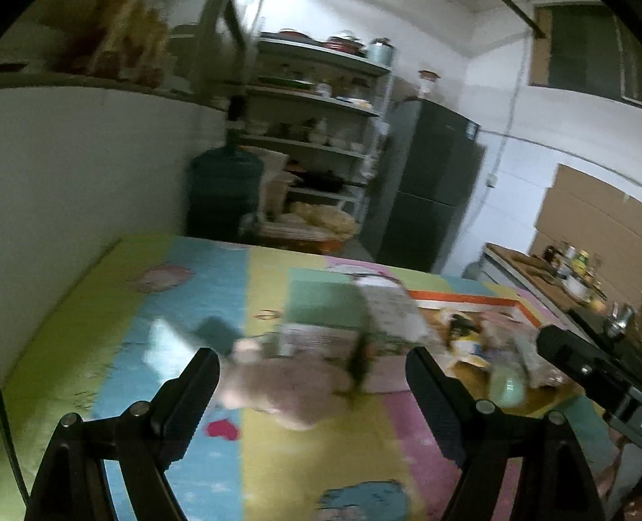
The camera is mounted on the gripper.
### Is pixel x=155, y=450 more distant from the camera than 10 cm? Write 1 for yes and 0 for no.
0

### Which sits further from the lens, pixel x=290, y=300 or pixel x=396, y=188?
pixel x=396, y=188

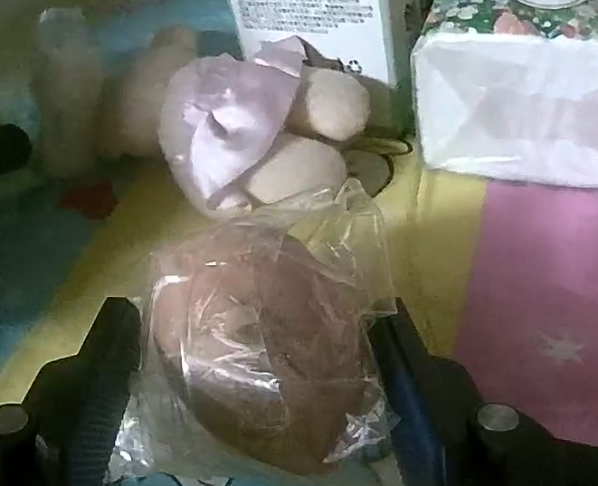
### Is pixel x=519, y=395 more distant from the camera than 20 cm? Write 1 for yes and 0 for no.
0

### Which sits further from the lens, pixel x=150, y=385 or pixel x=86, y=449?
pixel x=150, y=385

